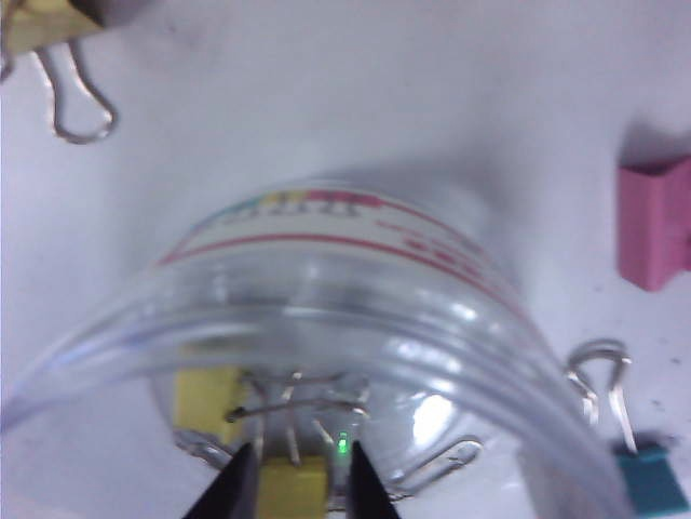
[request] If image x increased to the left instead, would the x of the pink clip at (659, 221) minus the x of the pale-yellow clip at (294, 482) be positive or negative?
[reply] Negative
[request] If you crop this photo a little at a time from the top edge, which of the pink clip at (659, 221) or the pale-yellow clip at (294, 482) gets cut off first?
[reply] The pink clip
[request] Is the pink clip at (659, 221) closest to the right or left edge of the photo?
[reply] Right
